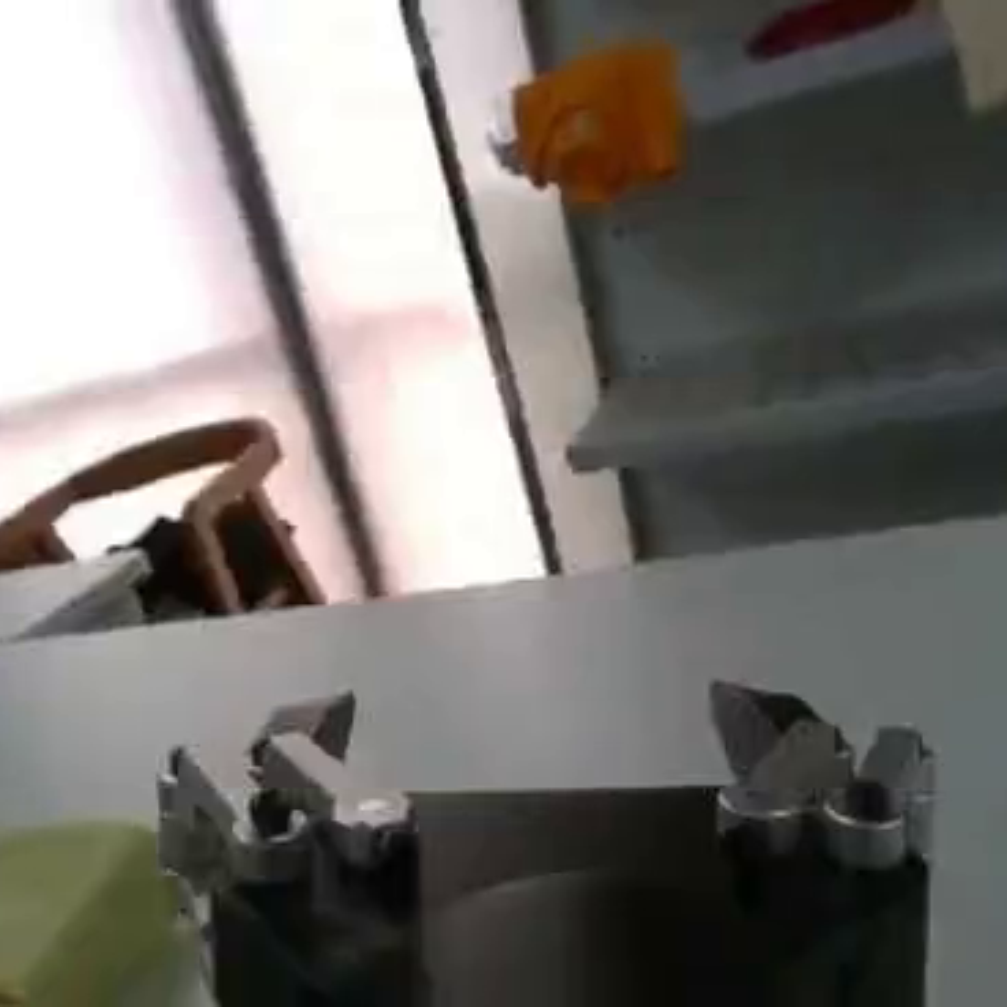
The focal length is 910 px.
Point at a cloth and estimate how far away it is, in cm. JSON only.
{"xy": [600, 124], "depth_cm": 97.1}
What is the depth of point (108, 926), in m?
0.335
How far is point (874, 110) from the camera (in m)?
1.231
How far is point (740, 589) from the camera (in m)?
0.510
